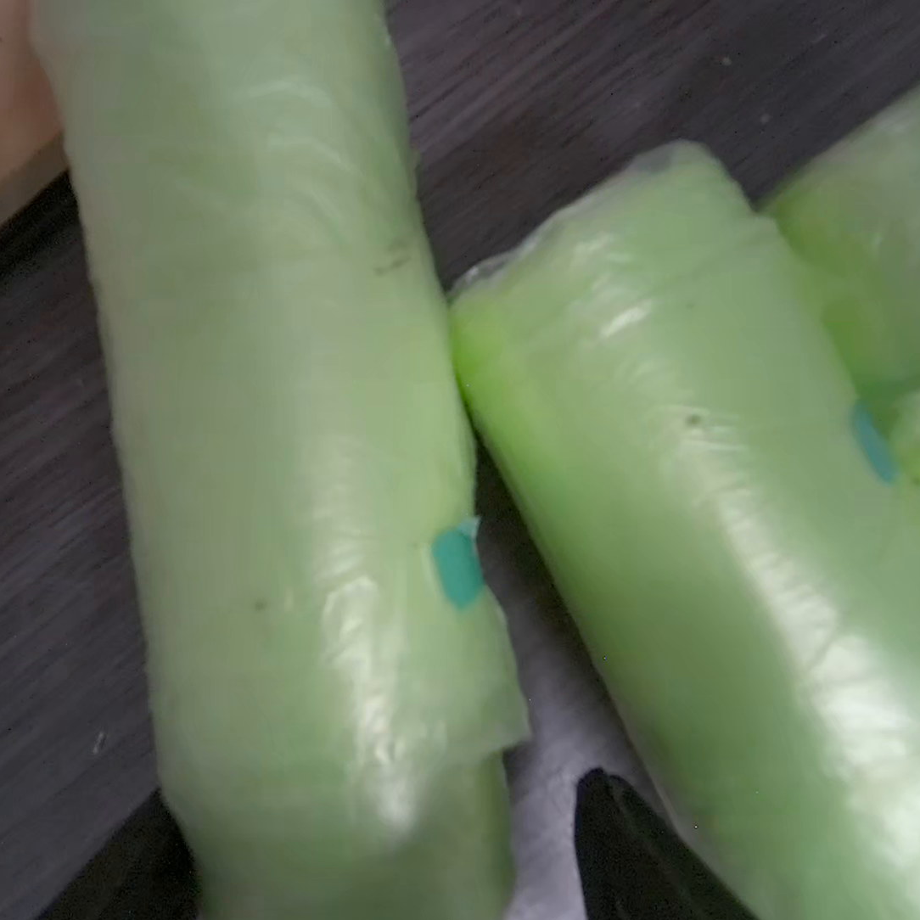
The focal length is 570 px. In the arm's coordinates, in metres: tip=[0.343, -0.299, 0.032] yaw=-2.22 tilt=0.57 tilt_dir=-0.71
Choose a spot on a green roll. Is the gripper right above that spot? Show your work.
Green roll: at (282, 440)
Where the gripper would land: (379, 779)
Offset right in the picture ≈ -0.013 m
Offset up in the picture ≈ 0.053 m
Picture right, in the arm's axes = (cos(yaw), sin(yaw)) = (cos(-2.22), sin(-2.22)) = (-0.605, -0.797)
Picture up, in the arm's axes = (-sin(yaw), cos(yaw)) = (0.797, -0.605)
Move = offset right * picture right + offset up * picture up = -0.013 * (-0.605, -0.797) + 0.053 * (0.797, -0.605) = (0.050, -0.022) m
New position = tip + move = (0.343, -0.299) + (0.050, -0.022) = (0.393, -0.321) m
Distance to move = sqrt(0.050^2 + (-0.022)^2) = 0.055 m
Lined up (within 0.02 m)? 0.055 >= 0.02, so no
